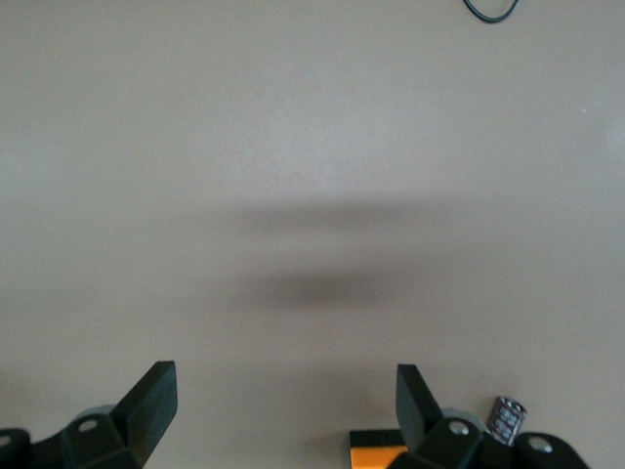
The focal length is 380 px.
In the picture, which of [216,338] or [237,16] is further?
[216,338]

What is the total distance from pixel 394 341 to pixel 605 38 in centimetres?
39.3

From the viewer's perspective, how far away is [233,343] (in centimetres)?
45.1

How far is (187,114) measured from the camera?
0.411 meters

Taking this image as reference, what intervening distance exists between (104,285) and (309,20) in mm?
378

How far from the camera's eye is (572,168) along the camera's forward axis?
409 mm

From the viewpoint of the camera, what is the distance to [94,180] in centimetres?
42.4

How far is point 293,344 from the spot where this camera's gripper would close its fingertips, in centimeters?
29.4

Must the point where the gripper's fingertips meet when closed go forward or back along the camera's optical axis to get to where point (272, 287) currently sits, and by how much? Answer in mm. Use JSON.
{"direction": "forward", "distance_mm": 275}

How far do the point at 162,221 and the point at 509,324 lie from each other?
419 mm

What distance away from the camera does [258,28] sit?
15.55 inches

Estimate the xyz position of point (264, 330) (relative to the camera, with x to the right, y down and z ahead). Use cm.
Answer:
(-6.0, 11.2, 44.8)

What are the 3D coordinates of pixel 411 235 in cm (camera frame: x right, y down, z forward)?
(10.9, 0.0, 42.6)

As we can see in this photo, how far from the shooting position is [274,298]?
441mm

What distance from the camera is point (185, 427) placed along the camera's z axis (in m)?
0.471

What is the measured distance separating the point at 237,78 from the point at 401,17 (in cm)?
18.3

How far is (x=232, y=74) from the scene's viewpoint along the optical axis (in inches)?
15.86

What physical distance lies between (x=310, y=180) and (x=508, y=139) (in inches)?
8.64

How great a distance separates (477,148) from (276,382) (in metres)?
0.356

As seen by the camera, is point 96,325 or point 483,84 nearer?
point 483,84

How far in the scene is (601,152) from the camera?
0.406m

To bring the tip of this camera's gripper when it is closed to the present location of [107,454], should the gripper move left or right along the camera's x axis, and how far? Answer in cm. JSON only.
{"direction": "left", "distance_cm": 4.1}

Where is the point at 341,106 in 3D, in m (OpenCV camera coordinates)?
(0.028, -0.139, 0.405)

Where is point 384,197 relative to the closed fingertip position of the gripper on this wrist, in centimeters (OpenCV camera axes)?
(8.8, -10.2, 25.6)

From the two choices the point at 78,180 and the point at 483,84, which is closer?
the point at 483,84
